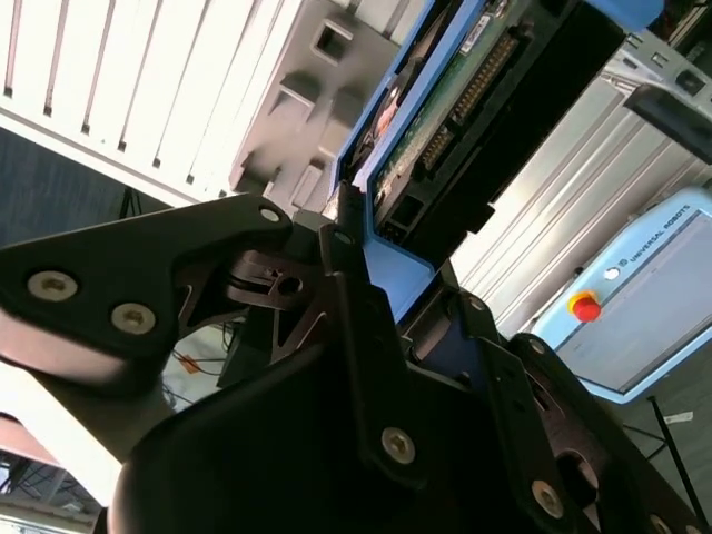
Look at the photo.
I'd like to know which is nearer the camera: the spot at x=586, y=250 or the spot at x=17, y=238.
spot at x=586, y=250

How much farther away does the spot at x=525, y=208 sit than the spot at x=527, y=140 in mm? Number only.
397

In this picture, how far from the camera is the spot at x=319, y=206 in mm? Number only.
504

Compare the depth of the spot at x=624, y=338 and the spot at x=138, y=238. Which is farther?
spot at x=624, y=338

